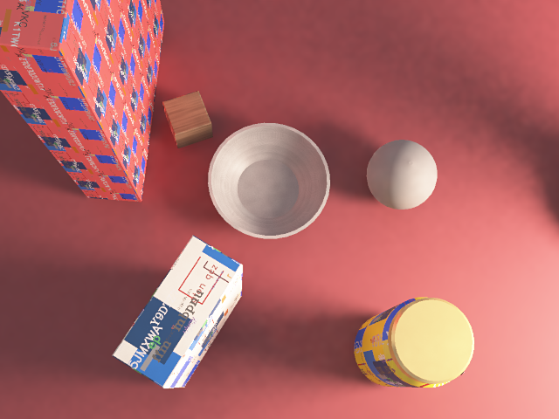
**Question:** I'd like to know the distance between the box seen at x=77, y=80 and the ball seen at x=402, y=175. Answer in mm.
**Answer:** 303

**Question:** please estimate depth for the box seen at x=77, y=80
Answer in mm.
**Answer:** 366

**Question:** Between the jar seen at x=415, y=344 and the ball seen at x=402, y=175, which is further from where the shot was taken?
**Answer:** ball

